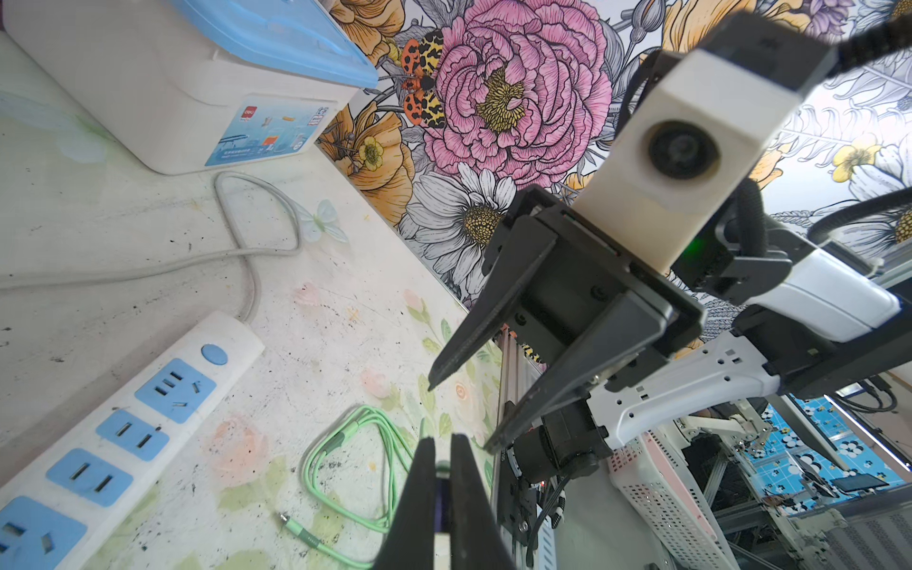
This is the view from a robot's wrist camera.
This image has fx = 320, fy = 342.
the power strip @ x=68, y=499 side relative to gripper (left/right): Left.
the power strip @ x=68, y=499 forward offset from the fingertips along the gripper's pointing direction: 3.7 centimetres.
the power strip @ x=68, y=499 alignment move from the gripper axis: Left by 19.6 centimetres / down by 8.4 centimetres.
